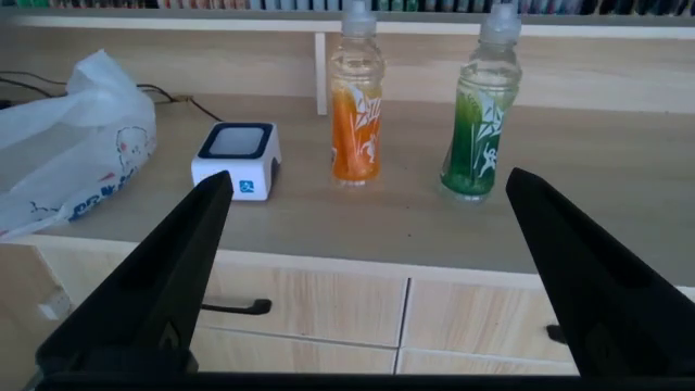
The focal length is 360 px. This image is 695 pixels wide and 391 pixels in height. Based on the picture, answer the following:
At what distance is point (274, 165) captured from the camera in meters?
0.444

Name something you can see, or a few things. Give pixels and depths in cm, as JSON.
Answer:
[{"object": "orange-labelled bottle", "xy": [356, 102], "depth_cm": 34.1}, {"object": "green-labelled bottle", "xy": [484, 110], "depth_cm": 33.3}, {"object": "white barcode scanner box", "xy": [237, 159], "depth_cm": 37.8}]

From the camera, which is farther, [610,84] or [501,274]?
[610,84]

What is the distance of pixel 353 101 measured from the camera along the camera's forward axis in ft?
1.115

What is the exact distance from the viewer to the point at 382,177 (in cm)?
47.7

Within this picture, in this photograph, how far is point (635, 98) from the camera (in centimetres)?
67.8

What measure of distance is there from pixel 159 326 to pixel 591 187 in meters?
0.532

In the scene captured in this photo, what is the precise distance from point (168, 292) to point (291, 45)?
69.3 centimetres

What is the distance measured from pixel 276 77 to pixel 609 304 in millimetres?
740

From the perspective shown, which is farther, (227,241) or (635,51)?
(635,51)

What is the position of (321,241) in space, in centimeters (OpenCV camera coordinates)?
(-2.6, 4.9, 37.5)

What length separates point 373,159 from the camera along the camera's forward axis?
0.390 meters

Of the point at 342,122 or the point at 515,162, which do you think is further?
the point at 515,162

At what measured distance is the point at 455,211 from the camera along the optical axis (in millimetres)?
417

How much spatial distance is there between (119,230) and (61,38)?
62.9cm

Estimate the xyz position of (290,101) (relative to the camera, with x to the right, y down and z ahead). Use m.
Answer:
(-0.115, -0.191, 0.721)

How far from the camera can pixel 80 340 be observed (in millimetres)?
62

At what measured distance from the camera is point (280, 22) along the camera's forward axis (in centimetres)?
60.1
